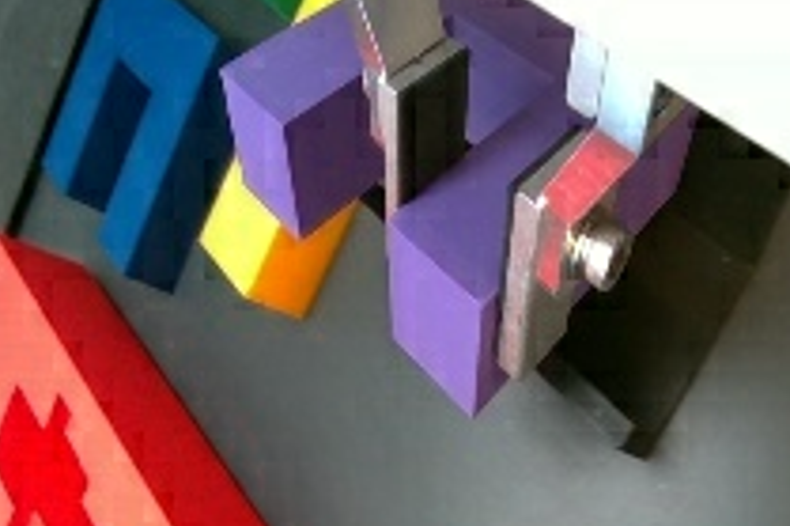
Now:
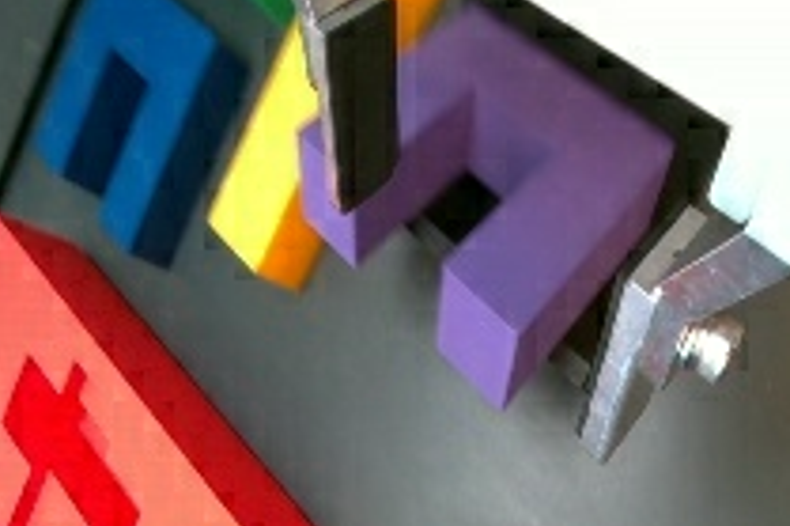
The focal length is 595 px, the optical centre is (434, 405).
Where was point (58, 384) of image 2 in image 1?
[42, 417]
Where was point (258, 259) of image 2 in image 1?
[251, 280]
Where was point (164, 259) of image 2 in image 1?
[167, 282]
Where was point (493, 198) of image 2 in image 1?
hidden
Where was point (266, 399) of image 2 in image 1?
[265, 440]
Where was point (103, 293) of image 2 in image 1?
[104, 318]
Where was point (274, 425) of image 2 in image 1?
[272, 470]
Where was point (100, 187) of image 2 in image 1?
[102, 206]
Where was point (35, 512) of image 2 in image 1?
out of view
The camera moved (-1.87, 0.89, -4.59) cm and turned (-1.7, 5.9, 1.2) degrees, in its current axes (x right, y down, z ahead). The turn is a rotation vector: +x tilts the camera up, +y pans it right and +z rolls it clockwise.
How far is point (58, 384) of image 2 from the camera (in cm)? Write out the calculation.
Match in image 1: (42, 417)
Lens distortion: small
With the camera's turn undone = (42, 417) rotated by (1.7, -5.9, -1.2) degrees = (-52, 409)
Disparity in x = -52 - 58 = -110 px
Pixels from centre = -52 - 434 = -486 px
Depth = (focal length * move right - pixels from centre * move ahead) / disparity = (595 * (-1.87) - (-486) * (-4.59)) / (-110) = (-1112.65 - 2230.74) / (-110) = -3343.39 / (-110) = 30.4 cm
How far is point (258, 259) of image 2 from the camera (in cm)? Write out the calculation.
Match in image 1: (251, 280)
Lens distortion: small, but non-square pixels can throw off triangulation
Depth ~ 28.1 cm
